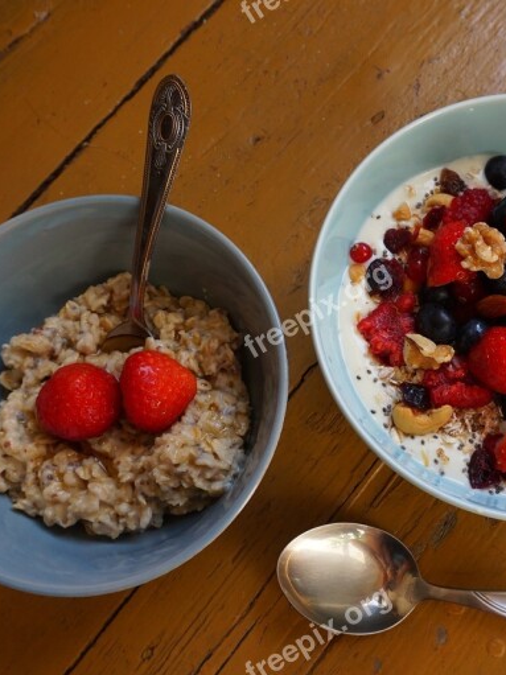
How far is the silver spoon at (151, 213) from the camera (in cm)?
37.4
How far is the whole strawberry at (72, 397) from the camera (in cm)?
37.3
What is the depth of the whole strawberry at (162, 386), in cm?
37.0
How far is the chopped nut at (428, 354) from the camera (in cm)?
40.3
